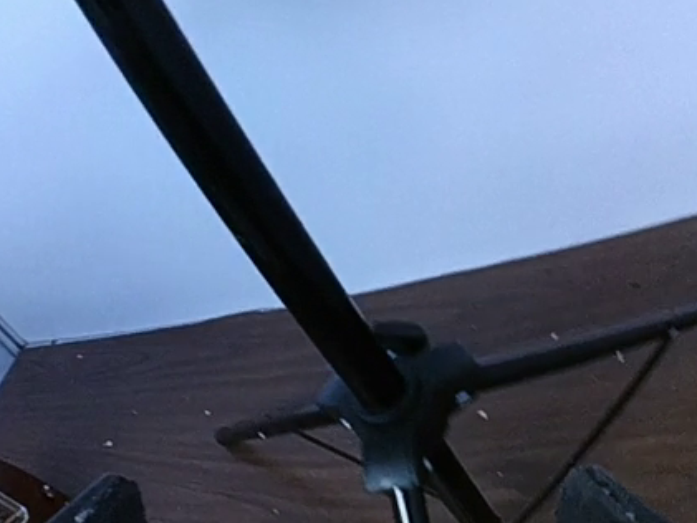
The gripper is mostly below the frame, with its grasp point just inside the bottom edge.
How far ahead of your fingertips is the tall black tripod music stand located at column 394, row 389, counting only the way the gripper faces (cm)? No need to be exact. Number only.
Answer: 9
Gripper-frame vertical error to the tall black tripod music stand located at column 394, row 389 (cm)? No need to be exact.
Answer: down 5
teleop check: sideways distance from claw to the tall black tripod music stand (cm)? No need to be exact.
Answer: right 2
